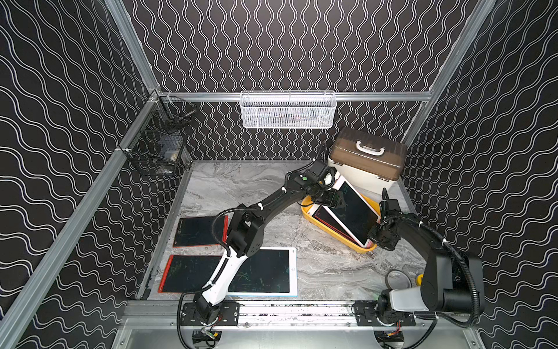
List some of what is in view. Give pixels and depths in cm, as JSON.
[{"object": "blue white writing tablet", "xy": [273, 272], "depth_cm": 85.5}, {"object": "adhesive tape roll", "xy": [395, 279], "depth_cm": 83.5}]
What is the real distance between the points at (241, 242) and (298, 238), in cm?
40.8
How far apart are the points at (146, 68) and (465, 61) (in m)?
1.200
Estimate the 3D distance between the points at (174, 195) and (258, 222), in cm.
76.2
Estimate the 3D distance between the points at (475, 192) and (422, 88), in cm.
48.9
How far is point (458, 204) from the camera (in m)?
0.802
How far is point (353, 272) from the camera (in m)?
0.853
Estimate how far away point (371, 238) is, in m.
0.819
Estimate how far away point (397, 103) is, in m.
0.999
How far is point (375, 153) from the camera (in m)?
0.963
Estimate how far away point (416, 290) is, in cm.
54.3
